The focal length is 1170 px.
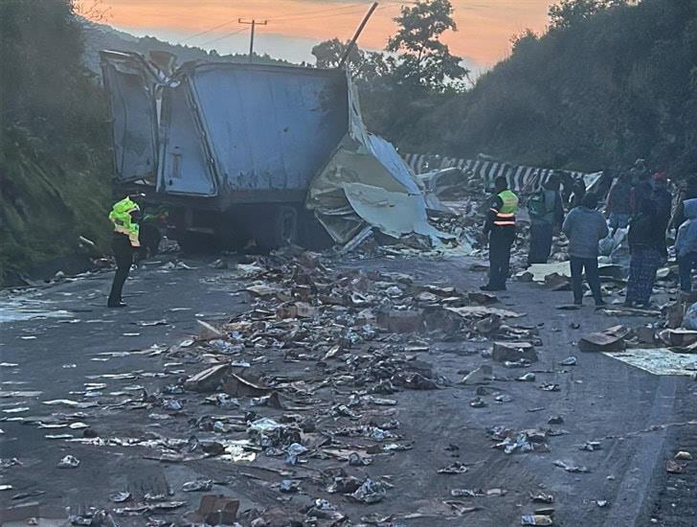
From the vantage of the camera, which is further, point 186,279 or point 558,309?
point 186,279

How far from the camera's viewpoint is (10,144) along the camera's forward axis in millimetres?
20594

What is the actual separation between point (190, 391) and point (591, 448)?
340cm

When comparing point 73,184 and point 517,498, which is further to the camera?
point 73,184

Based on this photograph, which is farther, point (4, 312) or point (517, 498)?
point (4, 312)

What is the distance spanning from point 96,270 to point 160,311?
5.37 m

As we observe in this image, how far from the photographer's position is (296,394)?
9.33 m

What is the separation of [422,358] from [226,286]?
6575 millimetres

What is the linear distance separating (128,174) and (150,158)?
0.65 metres

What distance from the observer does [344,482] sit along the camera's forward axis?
655cm

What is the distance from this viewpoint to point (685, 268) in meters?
14.3

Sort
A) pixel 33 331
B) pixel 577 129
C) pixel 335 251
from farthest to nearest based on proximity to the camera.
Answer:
pixel 577 129 > pixel 335 251 > pixel 33 331

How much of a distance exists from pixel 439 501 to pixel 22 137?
56.2 ft

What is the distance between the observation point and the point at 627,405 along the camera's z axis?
8.88 meters

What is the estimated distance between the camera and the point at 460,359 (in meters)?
11.1

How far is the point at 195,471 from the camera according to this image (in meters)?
6.93

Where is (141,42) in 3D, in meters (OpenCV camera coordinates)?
(-12.44, -13.25, 70.25)

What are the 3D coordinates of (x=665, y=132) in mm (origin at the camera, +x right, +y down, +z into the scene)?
(9492, -3909, 35000)

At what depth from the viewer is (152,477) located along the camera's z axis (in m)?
6.80

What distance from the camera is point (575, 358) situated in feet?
36.3

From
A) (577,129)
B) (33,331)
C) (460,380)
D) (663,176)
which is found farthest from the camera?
(577,129)

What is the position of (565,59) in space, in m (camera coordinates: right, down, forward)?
(8.58, -8.05, 46.28)

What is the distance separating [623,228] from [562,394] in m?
11.6
